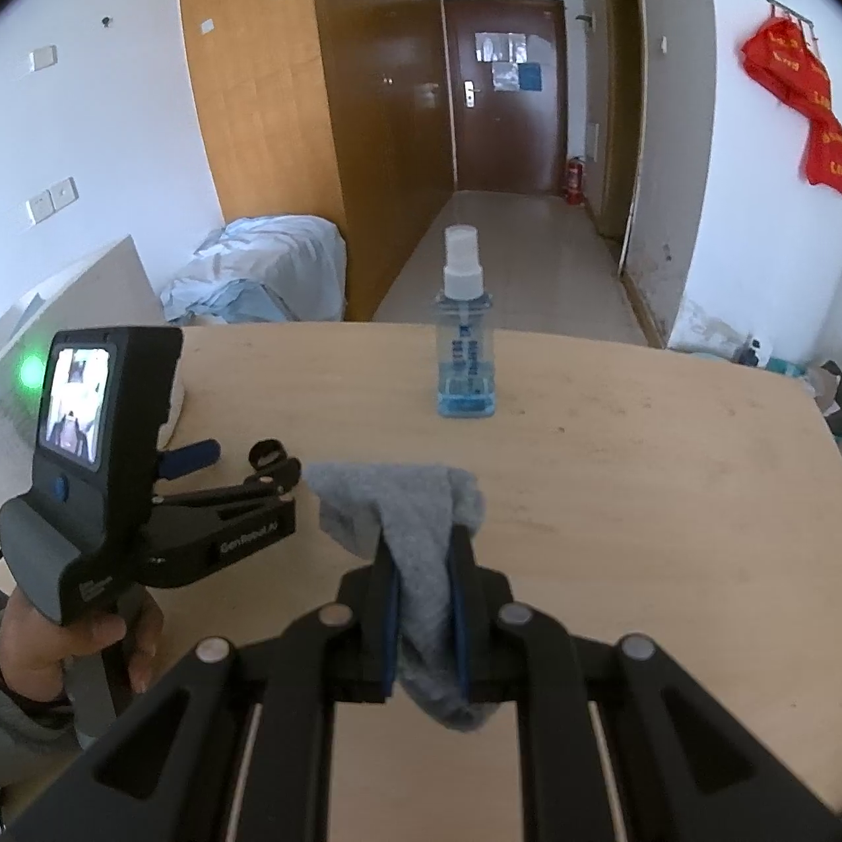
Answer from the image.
> check: width of the small blue spray bottle at (464,307) < 0.067 meters? (yes/no)
yes
> Along the viewing direction, how far away is the small blue spray bottle at (464,307) (m)? No need to be exact.
0.22 meters
